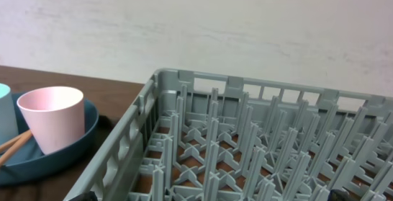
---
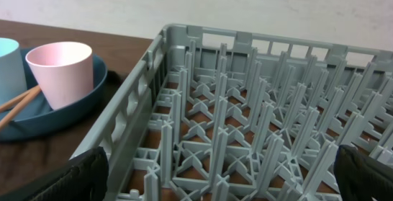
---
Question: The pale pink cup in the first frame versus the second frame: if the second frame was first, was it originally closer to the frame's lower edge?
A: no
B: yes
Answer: A

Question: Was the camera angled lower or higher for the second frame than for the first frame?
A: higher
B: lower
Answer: B

